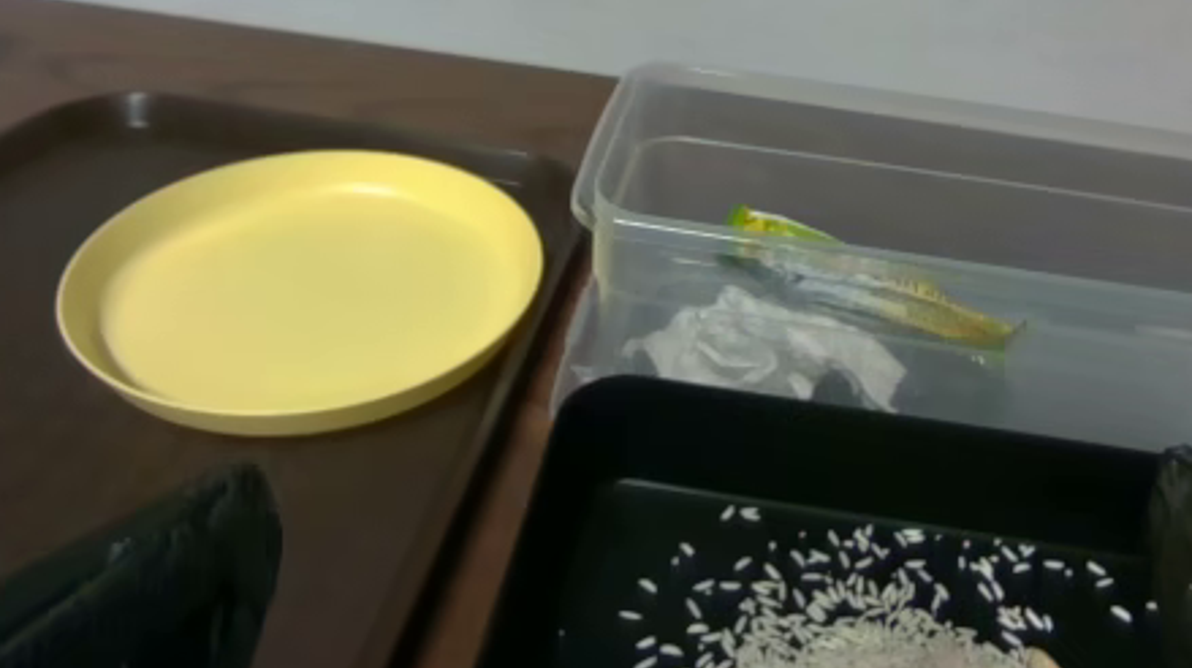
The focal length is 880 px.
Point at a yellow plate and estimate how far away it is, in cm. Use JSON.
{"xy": [305, 286], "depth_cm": 37.8}
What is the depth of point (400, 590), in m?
0.262
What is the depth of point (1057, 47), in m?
0.569
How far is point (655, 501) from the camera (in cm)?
30.6
